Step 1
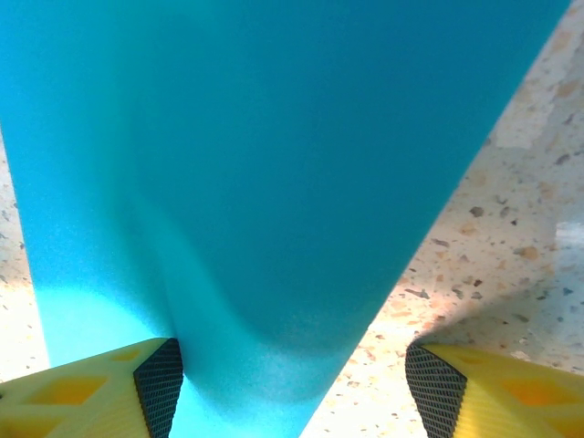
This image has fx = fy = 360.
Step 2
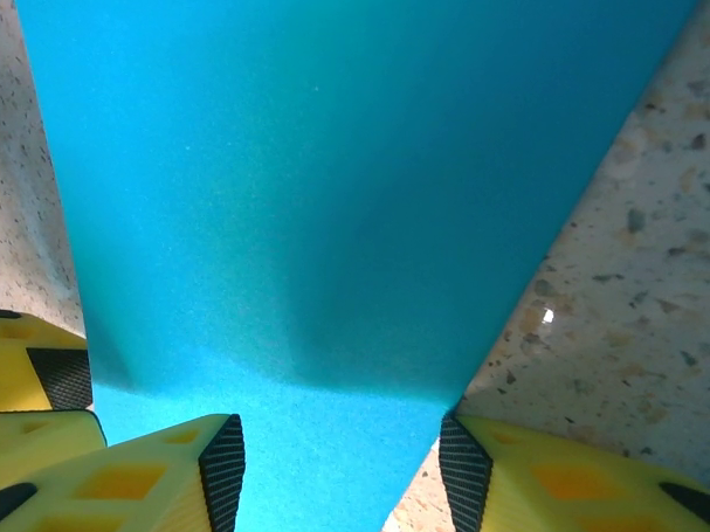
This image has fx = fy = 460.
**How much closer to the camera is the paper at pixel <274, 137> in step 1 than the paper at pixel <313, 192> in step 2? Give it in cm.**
2 cm

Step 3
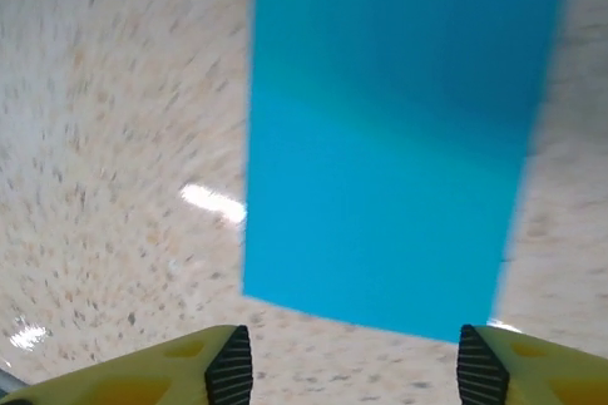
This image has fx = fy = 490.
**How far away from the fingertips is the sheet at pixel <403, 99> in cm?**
around 9 cm

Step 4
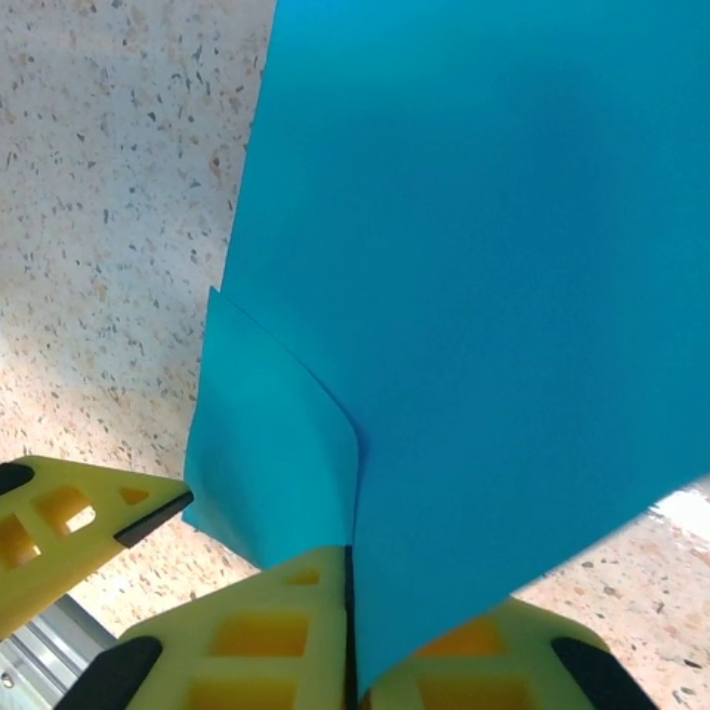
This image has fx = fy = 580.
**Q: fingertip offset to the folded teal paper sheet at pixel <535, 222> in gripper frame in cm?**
3 cm right, 5 cm up and 3 cm forward

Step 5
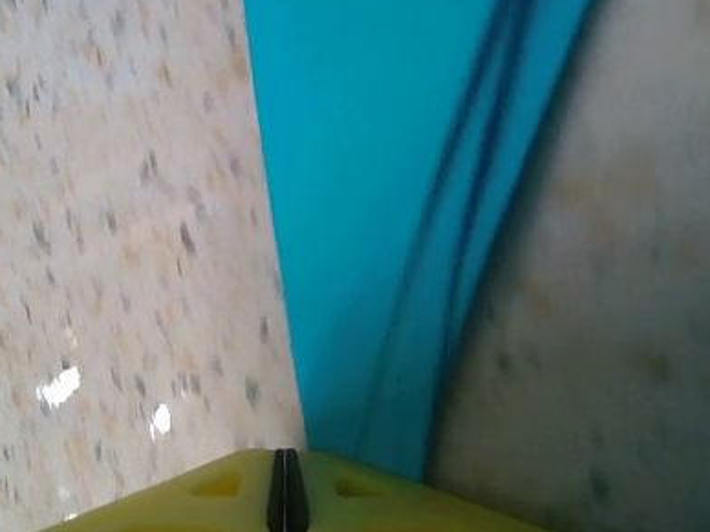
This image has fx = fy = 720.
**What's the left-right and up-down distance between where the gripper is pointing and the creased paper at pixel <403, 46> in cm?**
1 cm right and 6 cm up

